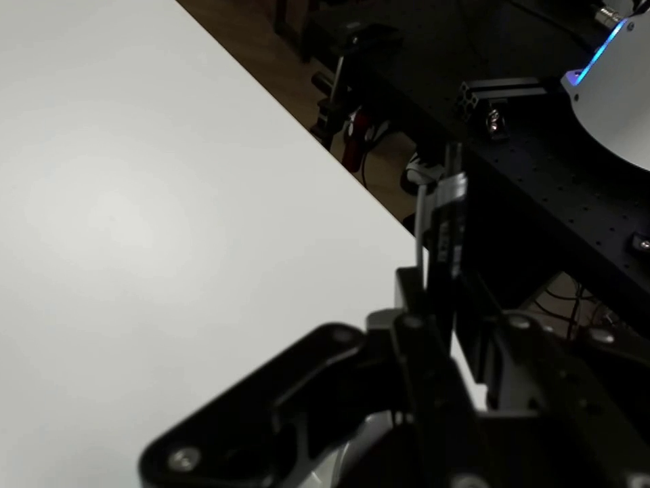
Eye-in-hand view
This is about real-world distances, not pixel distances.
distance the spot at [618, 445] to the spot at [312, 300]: 12.8 inches
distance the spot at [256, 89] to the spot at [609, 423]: 20.6 inches
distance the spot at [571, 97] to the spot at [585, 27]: 9.3 inches
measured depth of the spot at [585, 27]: 26.6 inches
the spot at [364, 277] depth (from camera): 16.5 inches
